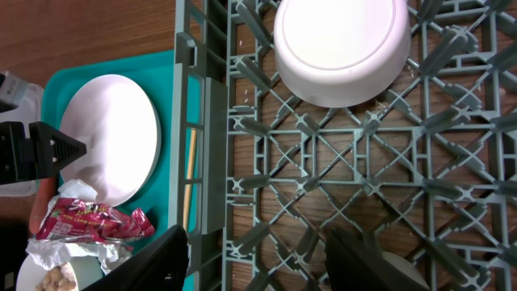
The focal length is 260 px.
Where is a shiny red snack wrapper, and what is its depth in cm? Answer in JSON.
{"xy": [81, 221], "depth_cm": 33.1}
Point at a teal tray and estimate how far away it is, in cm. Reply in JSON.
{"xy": [148, 69], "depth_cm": 37.0}
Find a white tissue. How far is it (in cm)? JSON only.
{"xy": [52, 253], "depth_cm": 30.9}
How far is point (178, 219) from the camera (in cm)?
22.4
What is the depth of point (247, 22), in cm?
24.6
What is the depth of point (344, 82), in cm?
19.5
